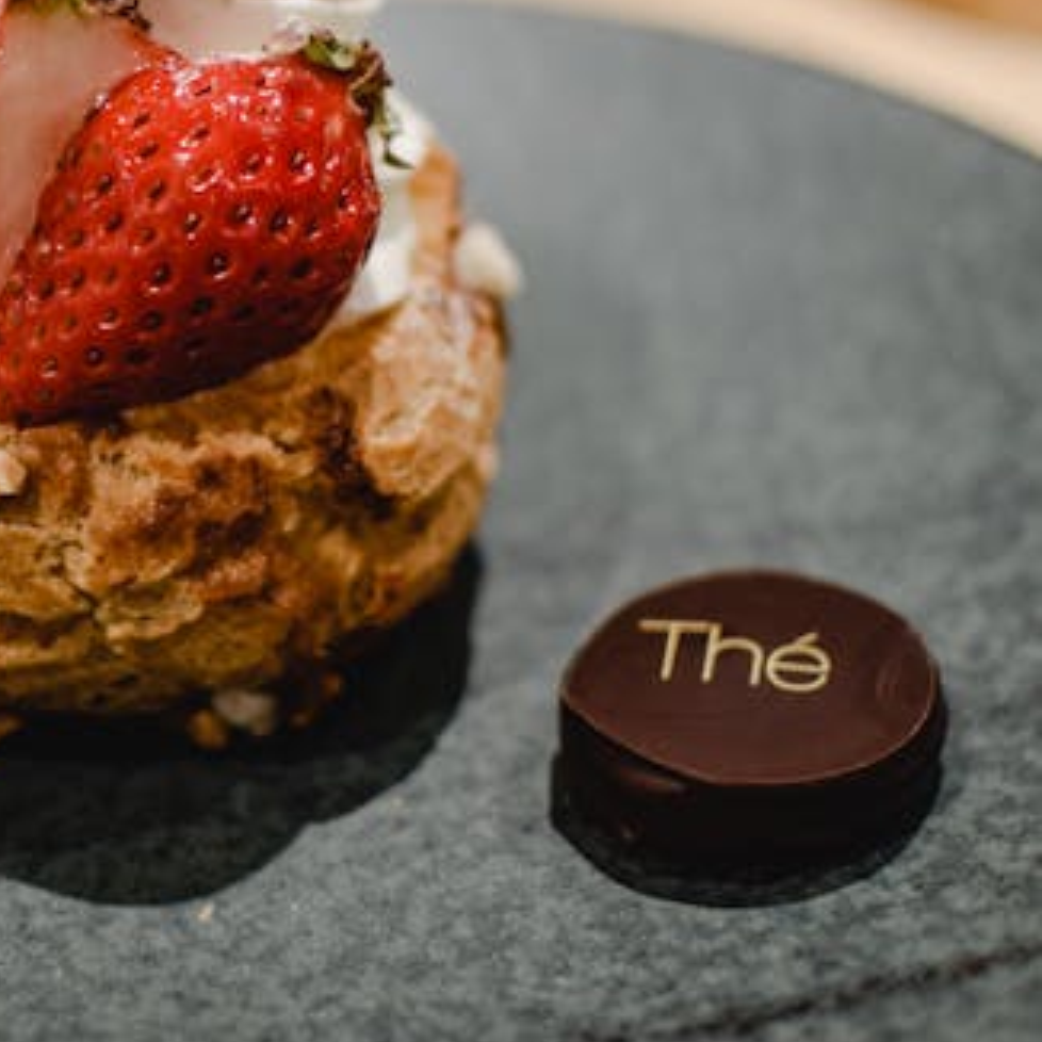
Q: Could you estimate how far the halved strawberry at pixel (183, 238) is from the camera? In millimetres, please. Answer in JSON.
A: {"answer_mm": 381}
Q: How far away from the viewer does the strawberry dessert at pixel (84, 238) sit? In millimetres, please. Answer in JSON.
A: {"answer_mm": 385}
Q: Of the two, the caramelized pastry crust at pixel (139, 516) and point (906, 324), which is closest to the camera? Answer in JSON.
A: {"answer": "caramelized pastry crust at pixel (139, 516)"}
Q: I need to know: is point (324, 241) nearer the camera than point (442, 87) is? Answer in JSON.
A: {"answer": true}
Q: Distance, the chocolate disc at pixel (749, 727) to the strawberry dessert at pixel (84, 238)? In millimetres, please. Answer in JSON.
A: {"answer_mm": 74}
